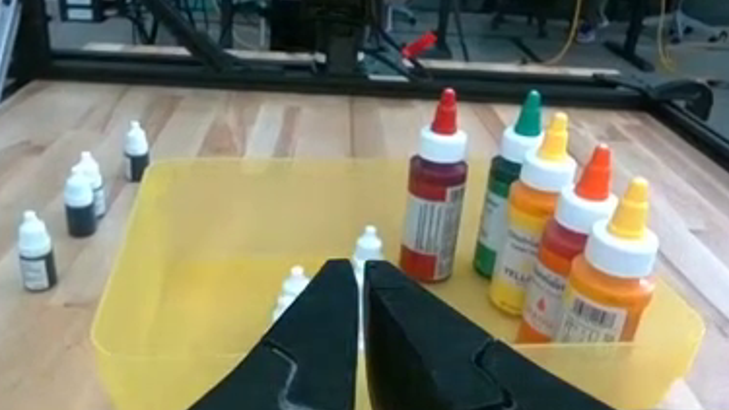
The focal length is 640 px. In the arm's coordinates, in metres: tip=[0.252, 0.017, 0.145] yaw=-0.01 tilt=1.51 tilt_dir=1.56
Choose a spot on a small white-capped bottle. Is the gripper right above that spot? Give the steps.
Small white-capped bottle: pixel (37, 271)
Going straight down, the gripper lands: below the picture
Error right in the picture: about -0.170 m
Error up in the picture: about 0.225 m
Picture right, in the arm's axes = (cos(yaw), sin(yaw)) = (cos(-0.01), sin(-0.01)) = (1.000, -0.010)
Picture up, in the arm's axes = (-sin(yaw), cos(yaw)) = (0.010, 1.000)
Move = error right * picture right + error up * picture up = -0.170 * (1.000, -0.010) + 0.225 * (0.010, 1.000) = (-0.168, 0.227) m
New position = tip + move = (0.252, 0.017) + (-0.168, 0.227) = (0.084, 0.244) m
Length of the move = sqrt((-0.168)^2 + 0.227^2) = 0.282 m
Lined up (within 0.02 m)? 0.282 >= 0.02, so no
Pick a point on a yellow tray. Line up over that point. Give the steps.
Yellow tray: pixel (238, 220)
Going straight down, the gripper lands: below the picture
Error right in the picture: about -0.057 m
Error up in the picture: about 0.271 m
Picture right, in the arm's axes = (cos(yaw), sin(yaw)) = (cos(-0.01), sin(-0.01)) = (1.000, -0.010)
Picture up, in the arm's axes = (-sin(yaw), cos(yaw)) = (0.010, 1.000)
Move = error right * picture right + error up * picture up = -0.057 * (1.000, -0.010) + 0.271 * (0.010, 1.000) = (-0.054, 0.272) m
New position = tip + move = (0.252, 0.017) + (-0.054, 0.272) = (0.198, 0.289) m
Length of the move = sqrt((-0.054)^2 + 0.272^2) = 0.277 m
Lined up before the move (within 0.02 m)? 0.277 >= 0.02, so no
